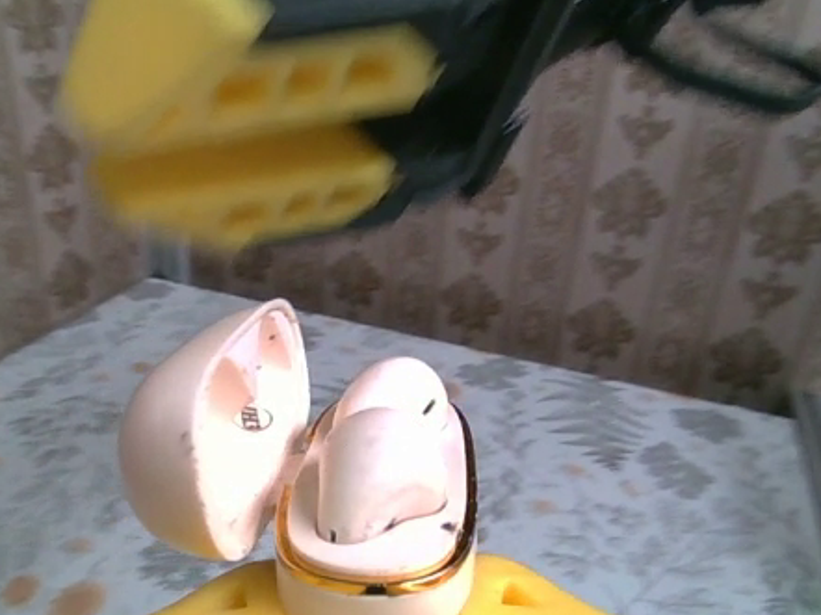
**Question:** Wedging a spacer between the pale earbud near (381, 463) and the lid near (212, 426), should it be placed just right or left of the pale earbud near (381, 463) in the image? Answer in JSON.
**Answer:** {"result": "left"}

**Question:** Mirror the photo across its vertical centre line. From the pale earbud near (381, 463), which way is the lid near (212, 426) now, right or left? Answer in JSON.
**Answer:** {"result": "right"}

